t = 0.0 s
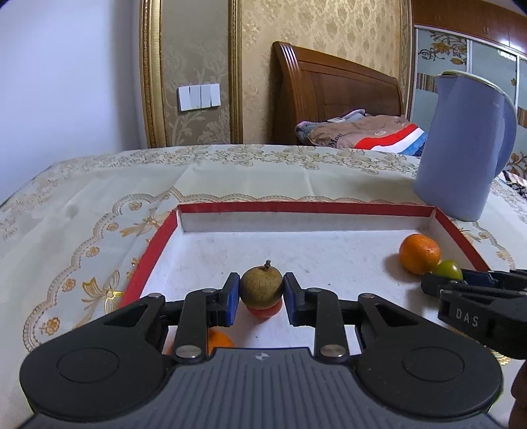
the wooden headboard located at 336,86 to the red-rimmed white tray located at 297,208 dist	1331 millimeters
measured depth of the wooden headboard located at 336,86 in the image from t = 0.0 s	1260 millimeters
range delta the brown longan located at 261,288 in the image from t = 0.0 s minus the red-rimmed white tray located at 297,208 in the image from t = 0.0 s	-119 millimeters
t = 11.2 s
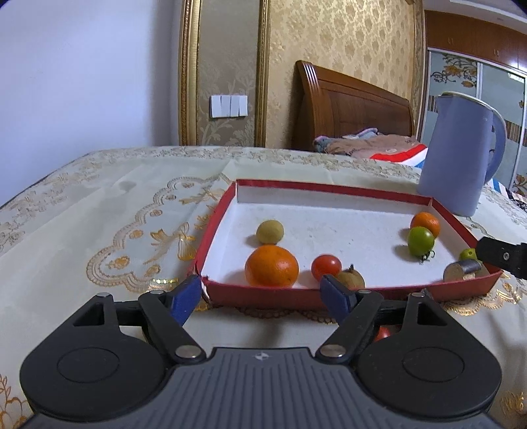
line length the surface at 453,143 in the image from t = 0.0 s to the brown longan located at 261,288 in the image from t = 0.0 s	362 millimeters
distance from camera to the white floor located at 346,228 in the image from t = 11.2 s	297 millimeters
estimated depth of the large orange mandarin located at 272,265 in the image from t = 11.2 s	185 millimeters
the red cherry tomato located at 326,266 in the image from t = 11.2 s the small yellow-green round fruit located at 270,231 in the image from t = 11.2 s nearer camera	the red cherry tomato
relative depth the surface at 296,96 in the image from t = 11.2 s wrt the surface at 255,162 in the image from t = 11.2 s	653 millimeters
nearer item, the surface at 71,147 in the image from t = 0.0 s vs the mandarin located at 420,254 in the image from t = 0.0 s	the mandarin located at 420,254 in the image from t = 0.0 s
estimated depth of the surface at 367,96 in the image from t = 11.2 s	1484 millimeters
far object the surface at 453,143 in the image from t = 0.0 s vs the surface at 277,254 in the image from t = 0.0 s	the surface at 453,143 in the image from t = 0.0 s
